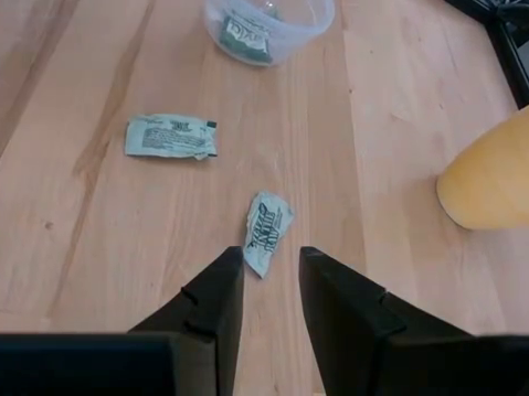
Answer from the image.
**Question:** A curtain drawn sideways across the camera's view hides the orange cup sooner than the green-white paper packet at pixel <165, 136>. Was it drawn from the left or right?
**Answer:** right

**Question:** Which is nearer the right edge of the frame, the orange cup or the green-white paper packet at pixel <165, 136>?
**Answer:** the orange cup

